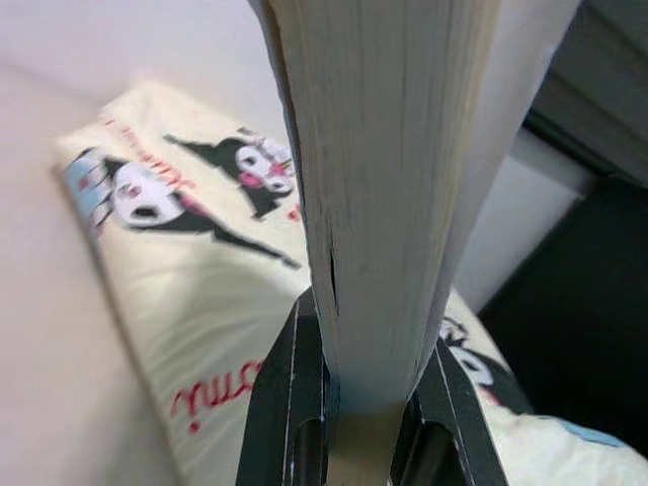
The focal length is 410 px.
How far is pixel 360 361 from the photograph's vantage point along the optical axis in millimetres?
67

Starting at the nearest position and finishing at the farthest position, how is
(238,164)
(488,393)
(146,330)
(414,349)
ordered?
(414,349) → (146,330) → (488,393) → (238,164)

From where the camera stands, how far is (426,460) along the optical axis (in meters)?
0.07

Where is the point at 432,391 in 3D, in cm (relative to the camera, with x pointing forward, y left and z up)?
(7.0, -1.8, -2.6)

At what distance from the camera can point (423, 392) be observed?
69 mm

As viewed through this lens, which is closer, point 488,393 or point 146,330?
point 146,330

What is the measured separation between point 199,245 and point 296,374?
0.31 meters

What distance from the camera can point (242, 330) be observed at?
0.32 metres

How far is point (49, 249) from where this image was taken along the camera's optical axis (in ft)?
1.29

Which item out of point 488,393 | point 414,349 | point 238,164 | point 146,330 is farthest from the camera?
point 238,164

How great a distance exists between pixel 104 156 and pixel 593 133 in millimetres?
958

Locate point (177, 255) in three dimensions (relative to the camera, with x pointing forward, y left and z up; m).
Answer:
(0.350, 0.126, -0.012)

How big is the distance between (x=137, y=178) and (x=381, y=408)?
39.4cm

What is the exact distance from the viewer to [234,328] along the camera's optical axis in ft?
1.03

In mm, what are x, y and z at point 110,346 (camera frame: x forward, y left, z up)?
(337, 177, -87)

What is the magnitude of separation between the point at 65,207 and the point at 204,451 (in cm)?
33.7

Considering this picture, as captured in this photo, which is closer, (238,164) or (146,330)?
(146,330)

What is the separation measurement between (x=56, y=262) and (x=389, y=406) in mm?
409

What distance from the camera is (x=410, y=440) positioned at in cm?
6.9

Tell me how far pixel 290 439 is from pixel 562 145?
1.02 meters

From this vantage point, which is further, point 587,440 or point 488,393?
point 488,393

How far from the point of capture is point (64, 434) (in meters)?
0.27

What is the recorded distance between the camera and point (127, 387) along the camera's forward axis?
314mm
